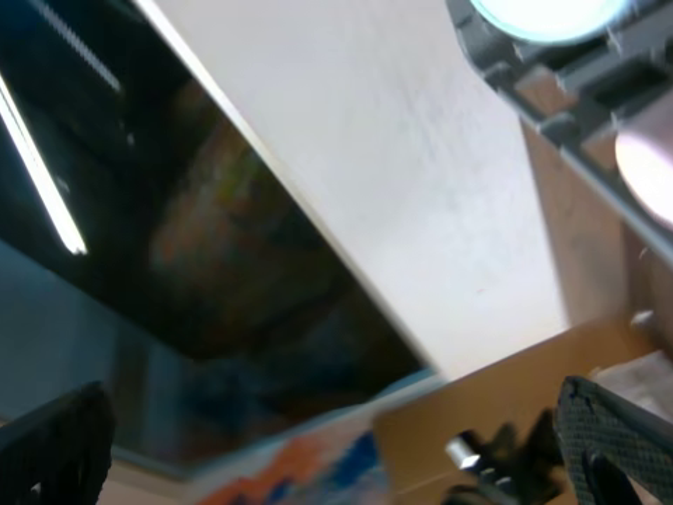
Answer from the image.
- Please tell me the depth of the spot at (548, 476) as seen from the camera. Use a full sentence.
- The z-distance from the camera to the spot at (548, 476) is 0.592 metres.
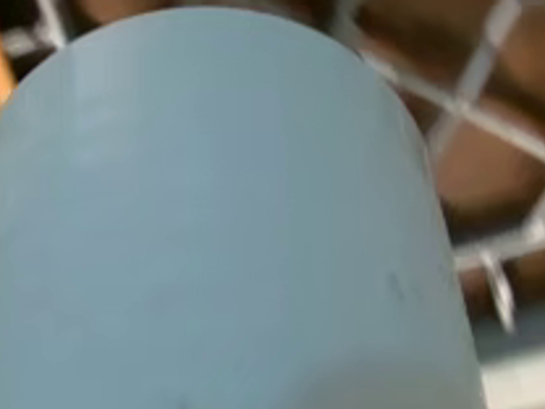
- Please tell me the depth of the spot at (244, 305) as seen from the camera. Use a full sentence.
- The z-distance from the camera to the spot at (244, 305) is 0.077 metres.
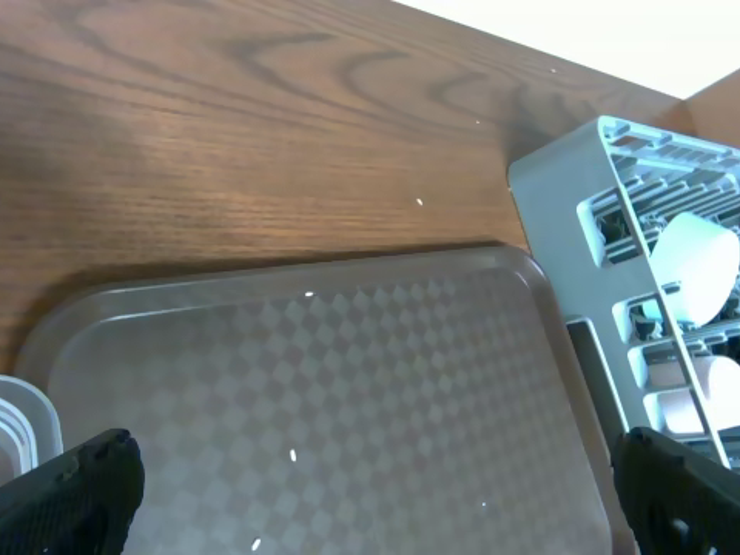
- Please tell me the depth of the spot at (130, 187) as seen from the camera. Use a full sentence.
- The z-distance from the camera to the spot at (130, 187) is 0.291 metres.
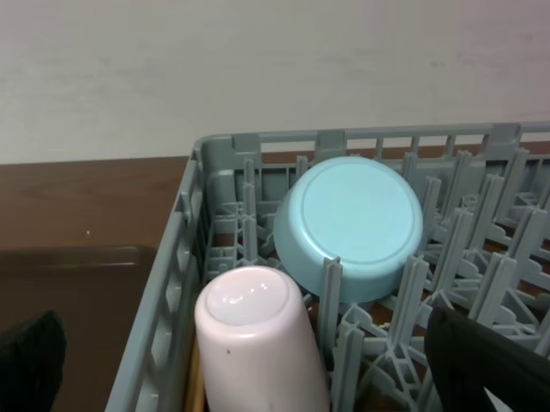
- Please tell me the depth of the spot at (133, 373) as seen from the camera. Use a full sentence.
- The z-distance from the camera to the spot at (133, 373) is 0.157 metres.
